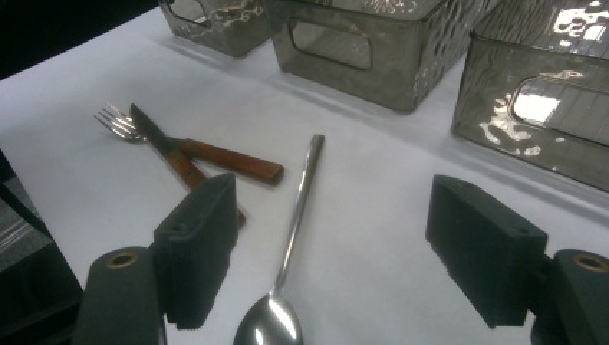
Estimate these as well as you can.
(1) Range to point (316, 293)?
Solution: approx. 173 mm
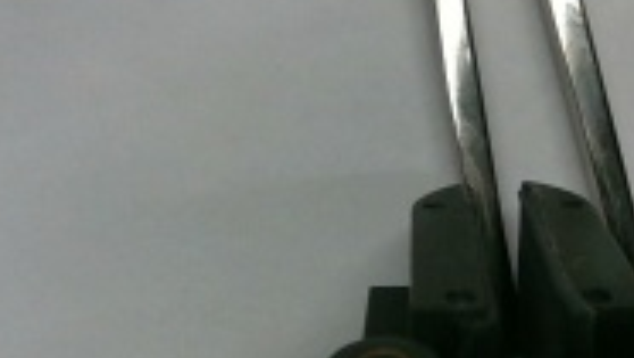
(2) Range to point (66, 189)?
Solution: approx. 116 mm
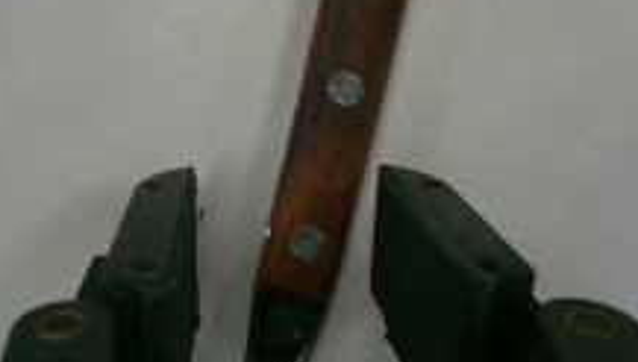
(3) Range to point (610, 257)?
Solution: approx. 124 mm
